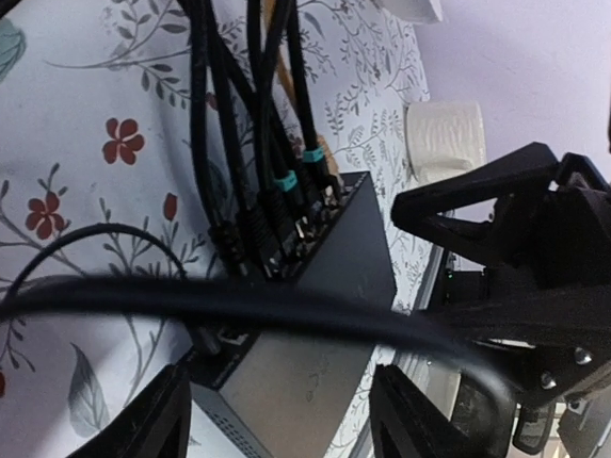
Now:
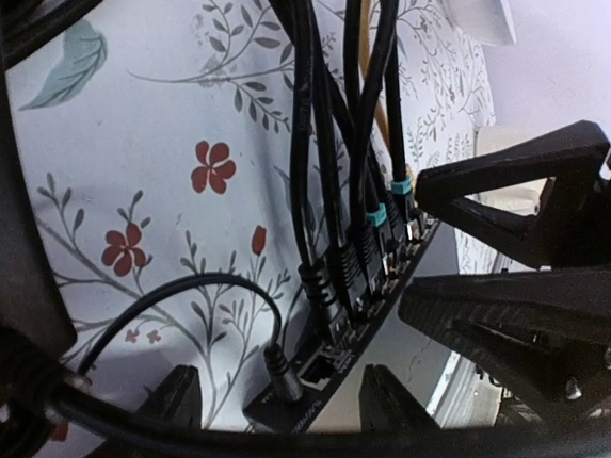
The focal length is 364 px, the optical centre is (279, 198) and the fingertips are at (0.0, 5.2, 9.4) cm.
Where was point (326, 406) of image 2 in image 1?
[244, 360]
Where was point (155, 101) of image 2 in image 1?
[69, 85]
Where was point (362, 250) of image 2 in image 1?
[271, 213]
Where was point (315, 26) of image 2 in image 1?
[209, 8]
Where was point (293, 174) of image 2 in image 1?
[194, 141]
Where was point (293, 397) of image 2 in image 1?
[213, 351]
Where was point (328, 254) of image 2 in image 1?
[238, 217]
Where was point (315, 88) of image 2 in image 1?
[210, 63]
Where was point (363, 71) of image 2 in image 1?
[264, 46]
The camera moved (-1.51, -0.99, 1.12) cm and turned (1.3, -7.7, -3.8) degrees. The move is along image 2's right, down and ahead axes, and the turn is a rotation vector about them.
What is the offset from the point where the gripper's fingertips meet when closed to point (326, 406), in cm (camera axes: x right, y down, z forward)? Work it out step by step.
Match in image 1: (244, 360)
Lens distortion: too large to triangulate
Depth ≈ 10.4 cm
Right of the camera ≈ 1.5 cm
Down from the camera ≈ 6.7 cm
From the fingertips = (right, down, depth) − fingertips = (1.5, 6.7, 10.4) − (0.0, 5.2, 9.4) = (1.5, 1.5, 1.0) cm
Between the fingers? no
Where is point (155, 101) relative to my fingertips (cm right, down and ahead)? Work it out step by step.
Match in image 1: (69, 85)
Lens distortion: too large to triangulate
Depth ≈ 9.2 cm
Right of the camera ≈ -3.3 cm
Down from the camera ≈ -2.6 cm
From the fingertips = (right, down, depth) − fingertips = (-3.3, -2.6, 9.2) − (0.0, 5.2, 9.4) = (-3.3, -7.8, -0.2) cm
Between the fingers? no
